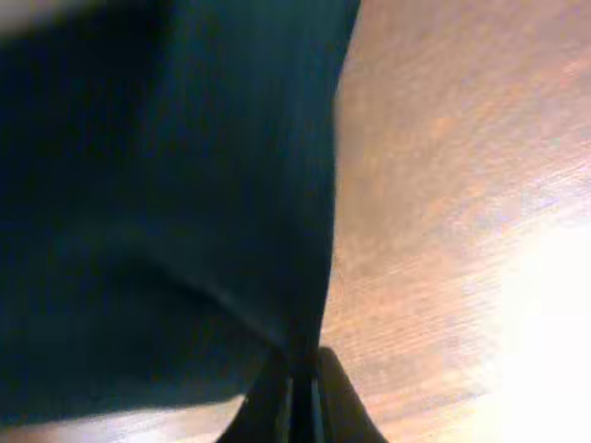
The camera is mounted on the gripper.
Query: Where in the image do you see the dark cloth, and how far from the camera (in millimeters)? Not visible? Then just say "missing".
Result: (156,185), 213 millimeters
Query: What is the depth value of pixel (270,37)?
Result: ~186 millimeters
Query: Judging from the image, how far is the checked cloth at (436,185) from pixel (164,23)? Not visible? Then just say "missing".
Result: missing
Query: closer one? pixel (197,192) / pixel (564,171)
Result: pixel (564,171)
